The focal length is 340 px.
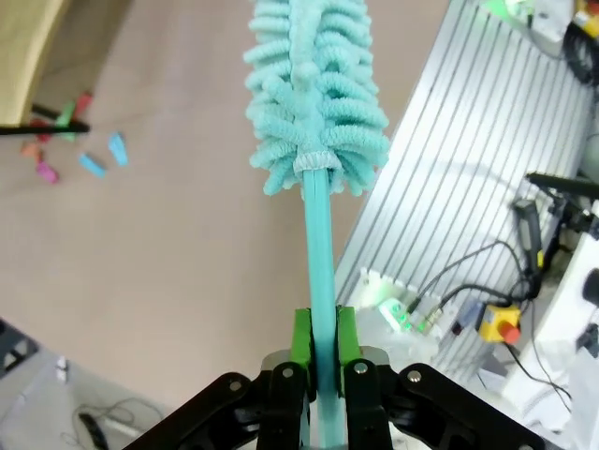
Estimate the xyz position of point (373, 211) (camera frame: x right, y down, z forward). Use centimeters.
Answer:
(13.0, -3.5, 61.2)

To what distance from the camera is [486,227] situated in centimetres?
63.3

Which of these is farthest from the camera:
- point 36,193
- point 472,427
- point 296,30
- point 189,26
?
point 36,193

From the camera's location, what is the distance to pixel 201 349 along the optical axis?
496mm

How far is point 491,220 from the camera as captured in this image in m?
0.63

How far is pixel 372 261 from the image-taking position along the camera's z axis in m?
0.63

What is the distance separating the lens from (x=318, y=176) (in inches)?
4.84

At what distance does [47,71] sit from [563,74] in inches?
40.08

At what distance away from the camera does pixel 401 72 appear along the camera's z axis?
413 mm

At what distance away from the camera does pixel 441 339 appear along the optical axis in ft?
2.23

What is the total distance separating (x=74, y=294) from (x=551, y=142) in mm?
985

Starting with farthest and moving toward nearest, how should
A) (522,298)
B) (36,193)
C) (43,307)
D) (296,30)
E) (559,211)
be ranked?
(522,298)
(559,211)
(43,307)
(36,193)
(296,30)

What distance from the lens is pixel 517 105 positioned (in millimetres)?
577

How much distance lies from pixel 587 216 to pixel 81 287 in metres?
0.97

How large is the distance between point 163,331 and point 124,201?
207 mm

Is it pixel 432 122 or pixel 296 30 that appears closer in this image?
pixel 296 30

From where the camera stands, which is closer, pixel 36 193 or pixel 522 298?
pixel 36 193

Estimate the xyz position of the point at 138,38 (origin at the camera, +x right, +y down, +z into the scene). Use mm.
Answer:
(-223, -260, 372)

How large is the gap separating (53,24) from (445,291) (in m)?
0.76

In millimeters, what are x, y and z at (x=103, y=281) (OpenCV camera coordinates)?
(-304, 77, 455)

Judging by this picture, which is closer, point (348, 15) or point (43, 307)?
point (348, 15)

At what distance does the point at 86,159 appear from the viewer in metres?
0.41

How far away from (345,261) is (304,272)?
17.3cm
